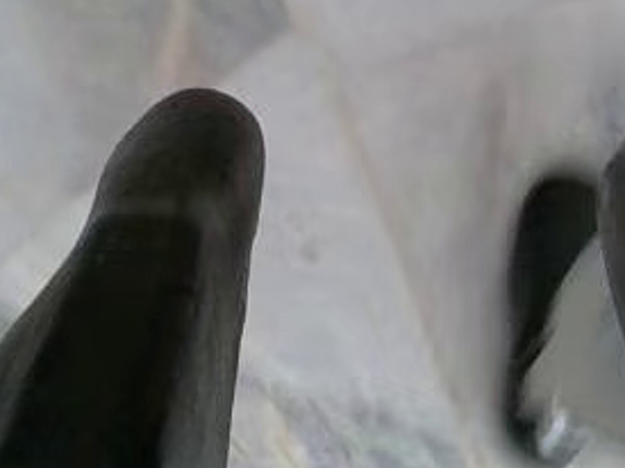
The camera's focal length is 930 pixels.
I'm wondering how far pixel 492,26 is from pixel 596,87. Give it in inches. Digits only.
3.2

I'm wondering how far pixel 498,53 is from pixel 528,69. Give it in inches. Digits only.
0.9

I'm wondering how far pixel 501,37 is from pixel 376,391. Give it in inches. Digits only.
10.1

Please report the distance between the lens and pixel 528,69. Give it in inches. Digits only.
23.6

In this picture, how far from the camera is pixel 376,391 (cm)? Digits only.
64.3

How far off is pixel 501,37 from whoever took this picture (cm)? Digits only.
60.0

